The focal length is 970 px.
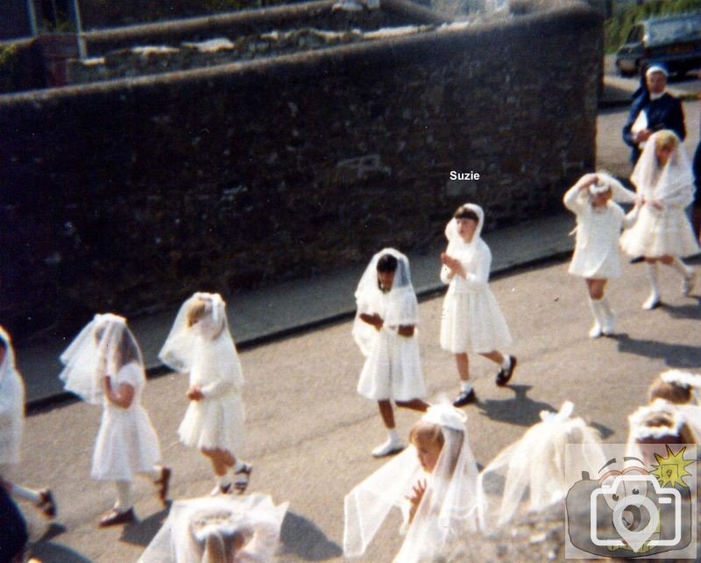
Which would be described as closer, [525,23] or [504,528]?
[504,528]

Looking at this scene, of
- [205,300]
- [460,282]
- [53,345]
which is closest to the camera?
[205,300]

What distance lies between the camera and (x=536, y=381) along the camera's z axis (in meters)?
8.17

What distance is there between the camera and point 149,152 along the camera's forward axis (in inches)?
422

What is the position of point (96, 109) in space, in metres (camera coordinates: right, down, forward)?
(-2.71, -1.84, 10.41)

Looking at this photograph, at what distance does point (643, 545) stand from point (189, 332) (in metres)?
4.87

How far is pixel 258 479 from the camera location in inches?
280

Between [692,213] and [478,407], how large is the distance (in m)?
4.25

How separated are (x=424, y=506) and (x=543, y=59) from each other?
9228 mm

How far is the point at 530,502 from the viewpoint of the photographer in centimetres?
424

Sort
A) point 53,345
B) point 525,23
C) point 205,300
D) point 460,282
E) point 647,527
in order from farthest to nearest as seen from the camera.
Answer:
1. point 525,23
2. point 53,345
3. point 460,282
4. point 205,300
5. point 647,527

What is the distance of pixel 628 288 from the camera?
398 inches

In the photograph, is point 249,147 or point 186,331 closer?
point 186,331

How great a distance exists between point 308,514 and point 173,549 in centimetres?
220

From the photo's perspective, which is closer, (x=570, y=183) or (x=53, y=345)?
(x=53, y=345)

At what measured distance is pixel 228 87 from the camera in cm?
1102

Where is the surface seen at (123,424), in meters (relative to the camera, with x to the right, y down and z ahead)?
(-1.55, 0.98, 6.64)

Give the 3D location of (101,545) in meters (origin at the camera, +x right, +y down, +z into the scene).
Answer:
(-1.66, 1.76, 6.49)

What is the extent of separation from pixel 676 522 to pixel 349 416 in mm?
5759

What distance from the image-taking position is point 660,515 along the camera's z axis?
2.40 meters

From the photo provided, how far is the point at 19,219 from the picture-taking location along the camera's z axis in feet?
33.5

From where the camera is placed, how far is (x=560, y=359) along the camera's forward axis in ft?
28.0

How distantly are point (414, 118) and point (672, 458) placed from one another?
372 inches
